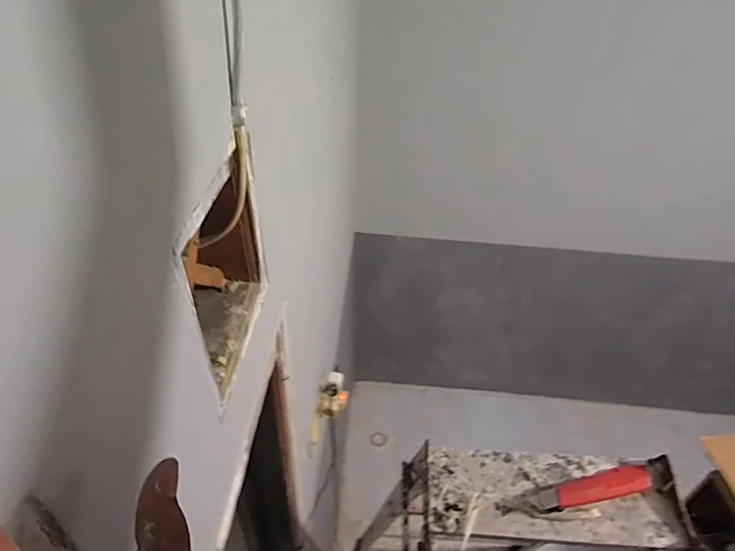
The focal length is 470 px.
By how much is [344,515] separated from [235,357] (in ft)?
7.379

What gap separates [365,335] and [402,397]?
41.7 cm

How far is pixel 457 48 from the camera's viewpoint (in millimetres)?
2083

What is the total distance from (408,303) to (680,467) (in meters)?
1.577

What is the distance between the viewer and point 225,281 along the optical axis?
0.555 meters

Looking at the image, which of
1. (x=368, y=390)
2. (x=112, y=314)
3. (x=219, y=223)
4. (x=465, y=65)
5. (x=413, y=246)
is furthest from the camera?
(x=368, y=390)

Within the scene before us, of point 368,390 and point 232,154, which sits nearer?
point 232,154

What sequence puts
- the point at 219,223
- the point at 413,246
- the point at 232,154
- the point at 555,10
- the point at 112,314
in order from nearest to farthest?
the point at 112,314
the point at 232,154
the point at 219,223
the point at 555,10
the point at 413,246

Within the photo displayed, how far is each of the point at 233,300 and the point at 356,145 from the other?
164.5 cm

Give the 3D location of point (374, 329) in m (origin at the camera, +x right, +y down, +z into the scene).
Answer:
(0.039, 0.311, 2.722)

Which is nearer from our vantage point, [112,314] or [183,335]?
[112,314]

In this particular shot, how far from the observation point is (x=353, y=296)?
2571 millimetres

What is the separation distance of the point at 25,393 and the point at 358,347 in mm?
2609

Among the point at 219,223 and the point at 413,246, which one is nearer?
the point at 219,223

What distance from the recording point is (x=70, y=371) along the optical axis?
0.208 m

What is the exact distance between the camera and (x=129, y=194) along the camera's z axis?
0.242 m

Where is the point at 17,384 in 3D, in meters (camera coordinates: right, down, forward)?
(-0.132, 0.041, 0.176)

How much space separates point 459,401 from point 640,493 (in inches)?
86.29

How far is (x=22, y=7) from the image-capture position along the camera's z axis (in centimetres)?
17.6

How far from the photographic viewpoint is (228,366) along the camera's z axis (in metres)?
0.475

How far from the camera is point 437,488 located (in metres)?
0.556

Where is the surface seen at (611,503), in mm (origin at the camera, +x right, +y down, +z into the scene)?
(283, 265, 552)

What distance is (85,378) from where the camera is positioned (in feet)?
0.723
